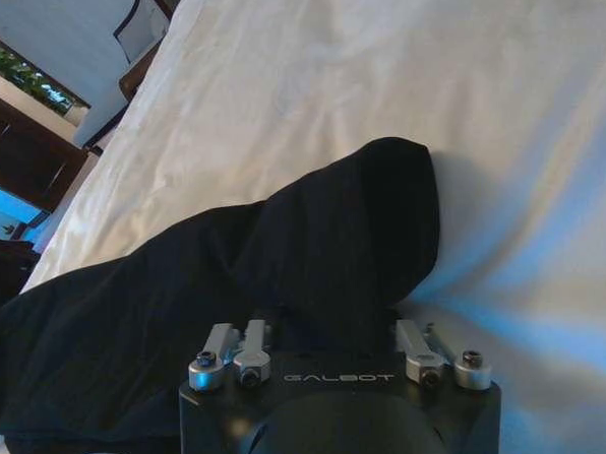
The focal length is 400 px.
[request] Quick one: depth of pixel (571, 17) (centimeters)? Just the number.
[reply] 21.3
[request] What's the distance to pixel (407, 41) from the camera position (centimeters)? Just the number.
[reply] 31.0
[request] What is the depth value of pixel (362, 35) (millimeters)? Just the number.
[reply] 362
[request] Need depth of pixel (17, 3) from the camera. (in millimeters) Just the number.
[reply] 3354
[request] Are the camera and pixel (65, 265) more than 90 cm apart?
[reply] No
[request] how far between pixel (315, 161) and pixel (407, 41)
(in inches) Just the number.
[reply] 4.7
